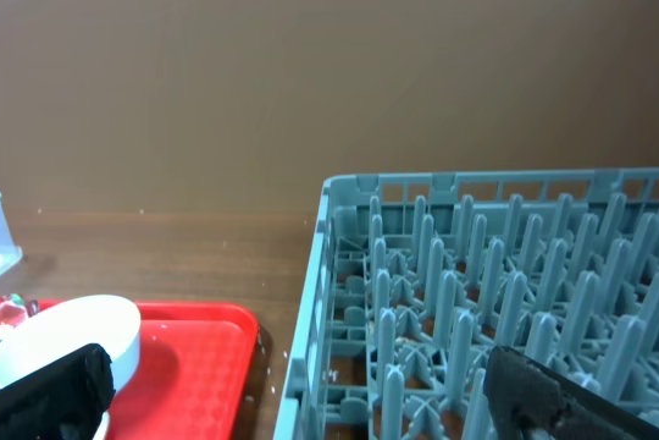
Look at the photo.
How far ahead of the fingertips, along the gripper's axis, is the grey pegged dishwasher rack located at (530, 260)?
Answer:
28.8 cm.
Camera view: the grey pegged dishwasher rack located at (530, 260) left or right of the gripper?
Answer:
Right.
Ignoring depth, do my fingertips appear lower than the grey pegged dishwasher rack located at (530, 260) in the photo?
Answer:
Yes.
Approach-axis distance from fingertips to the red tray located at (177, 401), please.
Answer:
16.8 cm.
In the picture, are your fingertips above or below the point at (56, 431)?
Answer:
Above.
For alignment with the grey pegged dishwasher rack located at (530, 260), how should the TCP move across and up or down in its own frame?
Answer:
24.3 cm to the right, 14.1 cm down.
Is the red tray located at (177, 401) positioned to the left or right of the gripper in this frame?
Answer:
Left.
